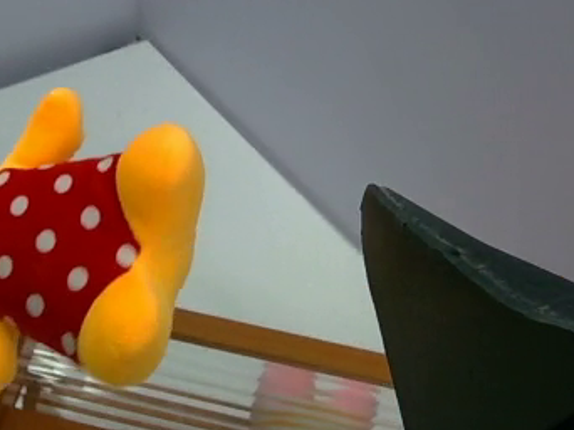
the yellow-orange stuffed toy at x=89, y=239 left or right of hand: left
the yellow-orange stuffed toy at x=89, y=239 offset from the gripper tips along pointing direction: 0.041 m
